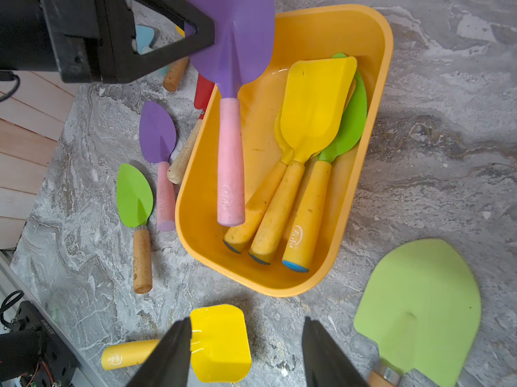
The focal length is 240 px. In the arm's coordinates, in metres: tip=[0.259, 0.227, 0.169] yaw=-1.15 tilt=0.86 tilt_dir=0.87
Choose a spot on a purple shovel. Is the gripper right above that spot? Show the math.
Purple shovel: at (234, 35)
Spot straight below the gripper: (324, 297)
Error right in the picture ≈ -0.031 m
Error up in the picture ≈ 0.190 m
Picture right, in the arm's axes = (cos(yaw), sin(yaw)) = (cos(-1.15), sin(-1.15)) = (0.408, -0.913)
Picture up, in the arm's axes = (-sin(yaw), cos(yaw)) = (0.913, 0.408)
Move = error right × picture right + error up × picture up = -0.031 × (0.408, -0.913) + 0.190 × (0.913, 0.408) = (0.161, 0.106) m
New position = tip + move = (0.259, 0.227) + (0.161, 0.106) = (0.420, 0.333) m
Length of the move = √(0.161² + 0.106²) = 0.193 m
Lined up (within 0.02 m)? 0.193 ≥ 0.02, so no
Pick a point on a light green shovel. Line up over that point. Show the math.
Light green shovel: at (419, 310)
Spot straight below the gripper: (324, 297)
Error right in the picture ≈ 0.075 m
Error up in the picture ≈ -0.006 m
Picture right, in the arm's axes = (cos(yaw), sin(yaw)) = (cos(-1.15), sin(-1.15)) = (0.408, -0.913)
Picture up, in the arm's axes = (-sin(yaw), cos(yaw)) = (0.913, 0.408)
Move = error right × picture right + error up × picture up = 0.075 × (0.408, -0.913) + (-0.006) × (0.913, 0.408) = (0.025, -0.071) m
New position = tip + move = (0.259, 0.227) + (0.025, -0.071) = (0.284, 0.156) m
Length of the move = √(0.025² + (-0.071)²) = 0.075 m
Lined up already (within 0.02 m)? 0.075 ≥ 0.02, so no
